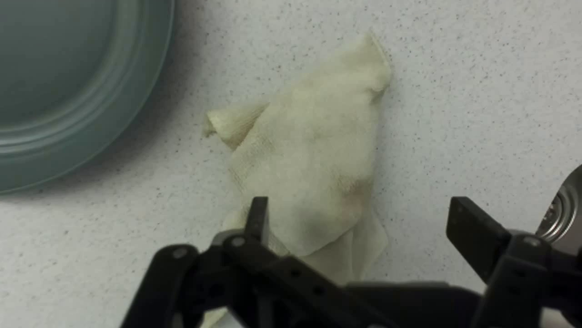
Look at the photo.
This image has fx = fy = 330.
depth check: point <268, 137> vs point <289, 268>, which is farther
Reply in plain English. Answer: Point <268, 137>, I'd say.
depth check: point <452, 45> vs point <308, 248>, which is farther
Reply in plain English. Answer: Point <452, 45>, I'd say.
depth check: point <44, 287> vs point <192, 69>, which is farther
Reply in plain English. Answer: Point <44, 287>, I'd say.
